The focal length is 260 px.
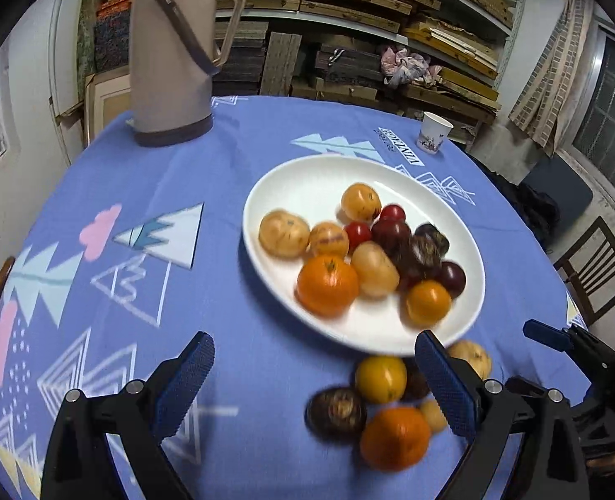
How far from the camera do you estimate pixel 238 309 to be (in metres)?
0.20

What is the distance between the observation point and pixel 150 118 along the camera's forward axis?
0.32 metres

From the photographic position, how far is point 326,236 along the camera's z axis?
20.5cm

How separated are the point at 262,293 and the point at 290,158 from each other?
23.7cm

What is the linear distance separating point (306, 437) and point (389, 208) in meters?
0.23

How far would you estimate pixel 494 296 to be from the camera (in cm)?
24.9

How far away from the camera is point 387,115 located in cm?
62.9

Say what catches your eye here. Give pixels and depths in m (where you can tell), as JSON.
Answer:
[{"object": "beige thermos jug", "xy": [171, 62]}, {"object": "white oval plate", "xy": [314, 178], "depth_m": 0.303}, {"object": "wooden chair", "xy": [596, 269]}, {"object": "paper cup", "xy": [434, 133], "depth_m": 0.466}]

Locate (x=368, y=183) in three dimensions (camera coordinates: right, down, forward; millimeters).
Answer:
(80, -89, 323)

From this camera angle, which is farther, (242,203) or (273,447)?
(242,203)

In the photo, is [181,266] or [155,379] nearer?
[155,379]

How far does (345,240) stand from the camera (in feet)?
0.69

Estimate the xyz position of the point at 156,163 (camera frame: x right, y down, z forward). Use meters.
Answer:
(-0.229, -0.133, 0.322)

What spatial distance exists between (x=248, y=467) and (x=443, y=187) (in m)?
0.47

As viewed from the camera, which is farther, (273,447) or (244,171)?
(244,171)

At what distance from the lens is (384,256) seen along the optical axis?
0.20 meters

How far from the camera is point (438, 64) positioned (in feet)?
3.49

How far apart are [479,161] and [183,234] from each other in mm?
1938
